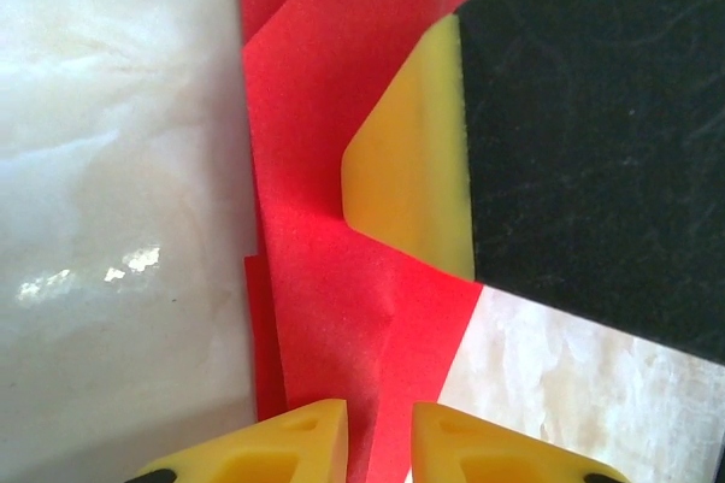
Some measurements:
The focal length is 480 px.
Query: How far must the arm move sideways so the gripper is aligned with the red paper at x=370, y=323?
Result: left 0.3 cm
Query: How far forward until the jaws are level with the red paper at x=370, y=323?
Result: 2.5 cm
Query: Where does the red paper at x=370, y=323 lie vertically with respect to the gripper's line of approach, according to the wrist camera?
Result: up 0.6 cm
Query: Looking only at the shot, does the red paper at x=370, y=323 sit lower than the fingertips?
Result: no
